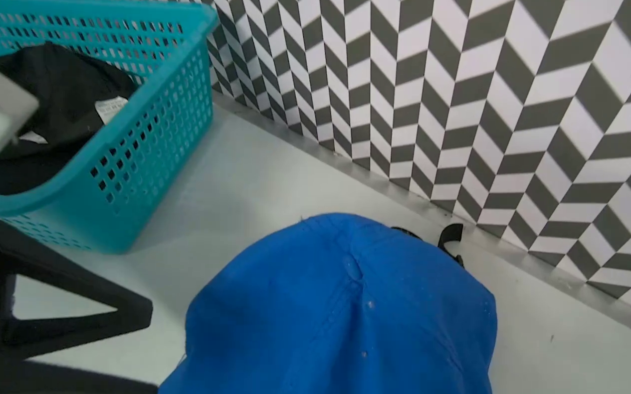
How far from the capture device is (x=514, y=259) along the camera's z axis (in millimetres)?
294

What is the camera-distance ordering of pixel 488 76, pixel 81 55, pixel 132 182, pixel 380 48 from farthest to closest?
pixel 81 55, pixel 132 182, pixel 380 48, pixel 488 76

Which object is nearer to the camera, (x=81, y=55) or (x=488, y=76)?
(x=488, y=76)

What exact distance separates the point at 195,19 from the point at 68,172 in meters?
0.202

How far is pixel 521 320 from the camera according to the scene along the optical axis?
25.3cm

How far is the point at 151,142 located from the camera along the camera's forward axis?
0.326m

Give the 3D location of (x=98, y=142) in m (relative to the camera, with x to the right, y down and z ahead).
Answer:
(-0.171, -0.039, 0.274)

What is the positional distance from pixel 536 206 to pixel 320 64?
22.4cm

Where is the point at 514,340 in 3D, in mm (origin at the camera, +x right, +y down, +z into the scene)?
(152, 103, 245)

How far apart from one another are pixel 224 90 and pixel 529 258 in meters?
0.423

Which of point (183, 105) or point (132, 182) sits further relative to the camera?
point (183, 105)

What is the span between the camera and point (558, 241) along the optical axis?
0.902ft

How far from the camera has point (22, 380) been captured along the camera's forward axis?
4.67 inches

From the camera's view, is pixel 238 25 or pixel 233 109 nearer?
pixel 238 25

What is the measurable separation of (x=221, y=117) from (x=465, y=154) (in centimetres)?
30.4

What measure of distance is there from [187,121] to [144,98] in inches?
2.82

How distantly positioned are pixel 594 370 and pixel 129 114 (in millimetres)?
408

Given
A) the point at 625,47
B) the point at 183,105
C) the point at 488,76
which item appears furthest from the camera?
the point at 183,105

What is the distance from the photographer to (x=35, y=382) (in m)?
0.120

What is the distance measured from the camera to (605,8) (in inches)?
6.80

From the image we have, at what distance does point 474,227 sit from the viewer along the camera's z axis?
0.318 meters

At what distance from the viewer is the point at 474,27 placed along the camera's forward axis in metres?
0.219

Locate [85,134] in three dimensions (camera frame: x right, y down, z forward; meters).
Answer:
(-0.252, -0.063, 0.382)
